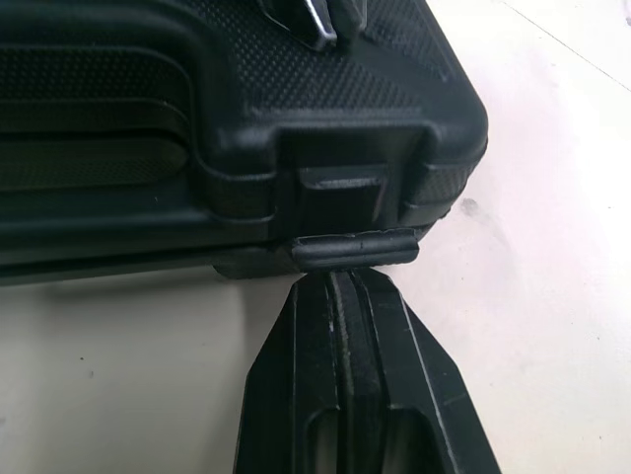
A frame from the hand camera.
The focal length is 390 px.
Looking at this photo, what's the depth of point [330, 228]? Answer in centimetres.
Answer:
7.5
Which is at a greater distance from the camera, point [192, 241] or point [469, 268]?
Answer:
point [469, 268]
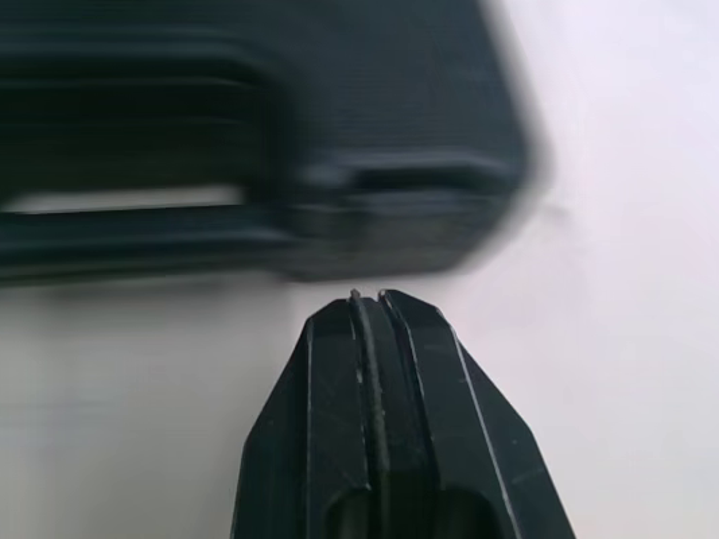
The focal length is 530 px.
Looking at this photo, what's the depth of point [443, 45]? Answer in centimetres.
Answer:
12.7
